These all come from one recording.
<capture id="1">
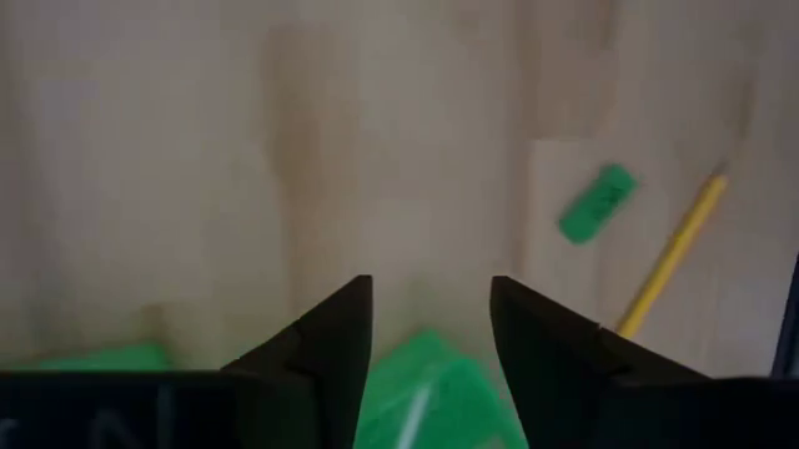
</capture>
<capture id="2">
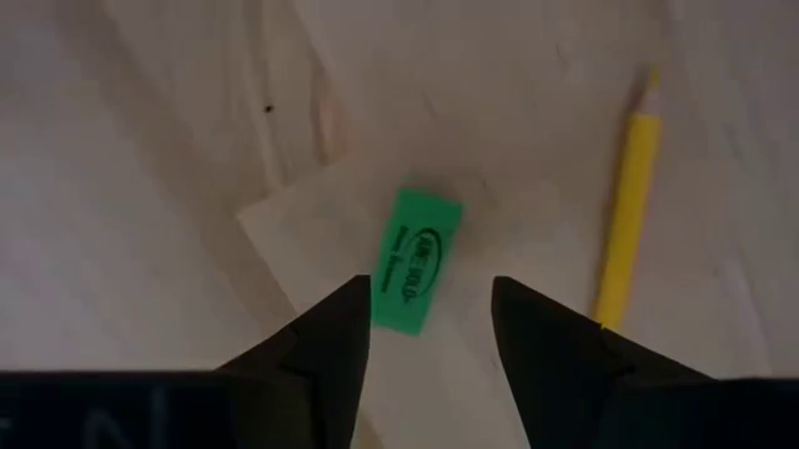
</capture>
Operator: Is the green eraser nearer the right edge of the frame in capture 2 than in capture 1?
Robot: no
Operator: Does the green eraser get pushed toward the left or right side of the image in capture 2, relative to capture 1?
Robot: left
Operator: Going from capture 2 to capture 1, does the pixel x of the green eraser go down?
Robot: no
